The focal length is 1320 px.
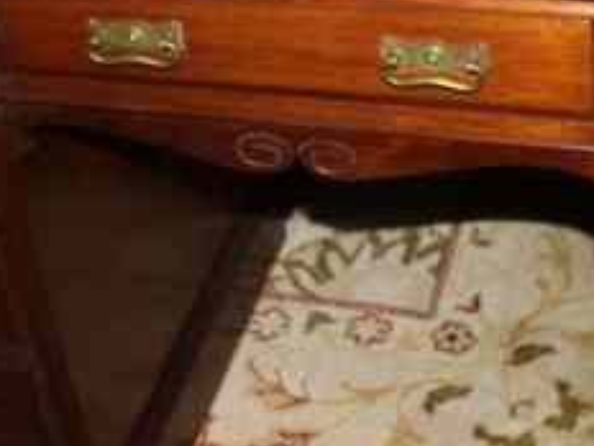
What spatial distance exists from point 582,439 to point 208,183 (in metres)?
0.69

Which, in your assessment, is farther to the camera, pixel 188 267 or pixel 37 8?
pixel 188 267

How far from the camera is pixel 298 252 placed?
2.26 meters

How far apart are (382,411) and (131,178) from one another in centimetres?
53

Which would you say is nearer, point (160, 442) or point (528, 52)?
point (528, 52)

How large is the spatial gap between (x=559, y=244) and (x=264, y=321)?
20.0 inches

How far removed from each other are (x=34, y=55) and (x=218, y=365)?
0.87 m

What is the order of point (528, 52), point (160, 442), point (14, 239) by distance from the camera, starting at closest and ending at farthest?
point (528, 52)
point (14, 239)
point (160, 442)

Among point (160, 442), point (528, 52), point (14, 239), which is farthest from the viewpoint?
point (160, 442)

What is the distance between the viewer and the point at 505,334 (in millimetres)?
2063

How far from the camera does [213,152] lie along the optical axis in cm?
131

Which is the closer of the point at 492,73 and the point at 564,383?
the point at 492,73

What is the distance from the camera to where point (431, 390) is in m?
2.00

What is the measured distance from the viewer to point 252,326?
7.07ft

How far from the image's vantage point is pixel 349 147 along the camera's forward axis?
1.26 meters

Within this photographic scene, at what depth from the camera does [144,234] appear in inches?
72.3

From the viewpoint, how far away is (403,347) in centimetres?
207

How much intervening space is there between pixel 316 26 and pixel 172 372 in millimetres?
881

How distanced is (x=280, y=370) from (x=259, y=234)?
30 cm

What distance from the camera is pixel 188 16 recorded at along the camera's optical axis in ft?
4.02

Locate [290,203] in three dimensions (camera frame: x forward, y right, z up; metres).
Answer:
(2.33, -0.01, 0.03)

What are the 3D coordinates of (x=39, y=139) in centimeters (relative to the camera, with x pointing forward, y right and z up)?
(150, -29, 9)

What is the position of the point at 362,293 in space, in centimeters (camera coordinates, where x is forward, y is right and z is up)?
(217, 11, -12)
